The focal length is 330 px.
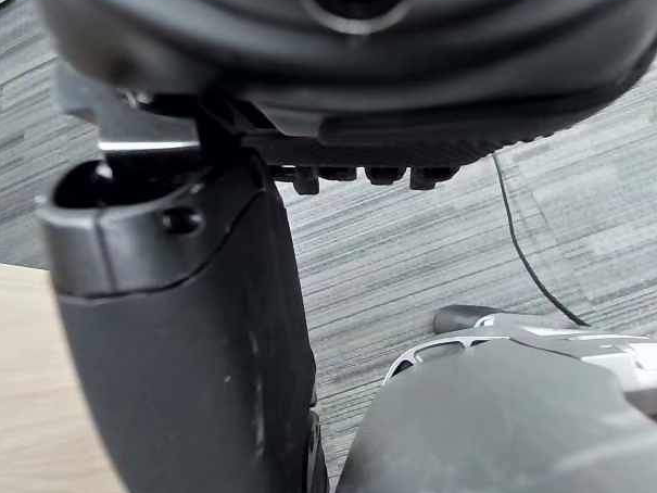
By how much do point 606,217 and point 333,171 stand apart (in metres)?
0.623

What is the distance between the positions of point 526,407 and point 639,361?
56mm

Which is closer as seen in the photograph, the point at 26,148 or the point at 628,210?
the point at 628,210

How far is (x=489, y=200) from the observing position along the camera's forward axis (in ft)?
1.899

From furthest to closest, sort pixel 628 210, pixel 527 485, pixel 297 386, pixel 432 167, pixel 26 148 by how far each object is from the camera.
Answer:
pixel 26 148 > pixel 628 210 > pixel 432 167 > pixel 297 386 > pixel 527 485

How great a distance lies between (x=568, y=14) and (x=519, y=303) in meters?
0.586

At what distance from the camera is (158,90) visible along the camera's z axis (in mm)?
48

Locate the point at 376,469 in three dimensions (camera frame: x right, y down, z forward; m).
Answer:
(0.009, 0.042, 0.061)

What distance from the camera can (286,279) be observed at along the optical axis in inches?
2.71

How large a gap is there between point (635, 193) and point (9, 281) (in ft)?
2.657

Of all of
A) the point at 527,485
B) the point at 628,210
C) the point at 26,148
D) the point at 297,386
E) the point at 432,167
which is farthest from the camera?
the point at 26,148

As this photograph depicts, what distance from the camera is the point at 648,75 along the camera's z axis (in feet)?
1.814

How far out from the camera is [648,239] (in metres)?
0.503

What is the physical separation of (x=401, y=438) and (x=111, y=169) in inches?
2.87

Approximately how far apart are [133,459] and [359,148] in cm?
6.9

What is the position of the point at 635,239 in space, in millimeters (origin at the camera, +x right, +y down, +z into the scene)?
(491, -11, 508)

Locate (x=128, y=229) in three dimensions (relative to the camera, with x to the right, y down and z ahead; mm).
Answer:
(-25, -2, 42)

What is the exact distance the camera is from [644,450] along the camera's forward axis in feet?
0.156

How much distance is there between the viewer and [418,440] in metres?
0.065

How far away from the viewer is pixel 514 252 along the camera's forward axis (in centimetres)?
55.1

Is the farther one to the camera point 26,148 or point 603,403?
point 26,148

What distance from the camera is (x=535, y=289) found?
1.742 ft

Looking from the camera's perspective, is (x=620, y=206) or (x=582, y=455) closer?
(x=582, y=455)
